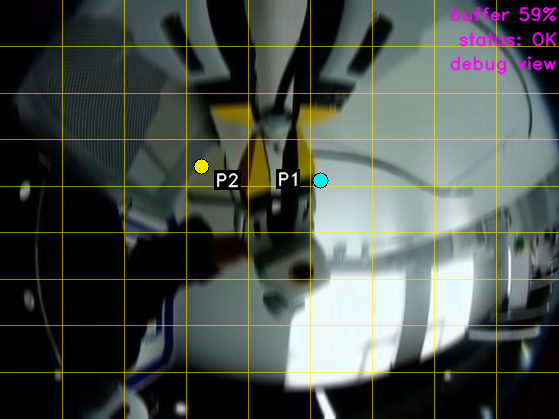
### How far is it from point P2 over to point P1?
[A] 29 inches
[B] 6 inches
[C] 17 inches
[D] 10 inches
D

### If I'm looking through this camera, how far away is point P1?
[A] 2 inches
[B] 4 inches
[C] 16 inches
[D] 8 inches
C

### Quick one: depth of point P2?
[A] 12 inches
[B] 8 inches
A

